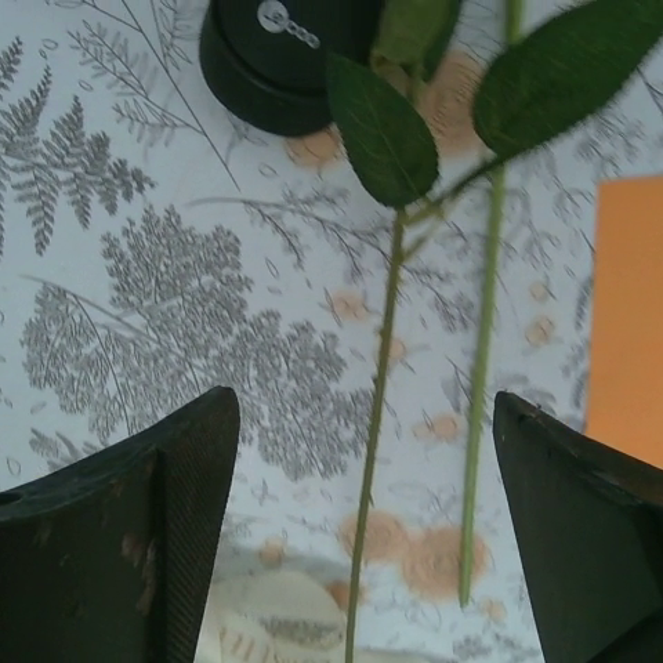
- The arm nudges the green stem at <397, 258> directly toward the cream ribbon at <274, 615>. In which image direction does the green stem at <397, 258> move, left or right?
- left
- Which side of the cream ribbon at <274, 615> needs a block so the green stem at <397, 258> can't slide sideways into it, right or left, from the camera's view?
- right
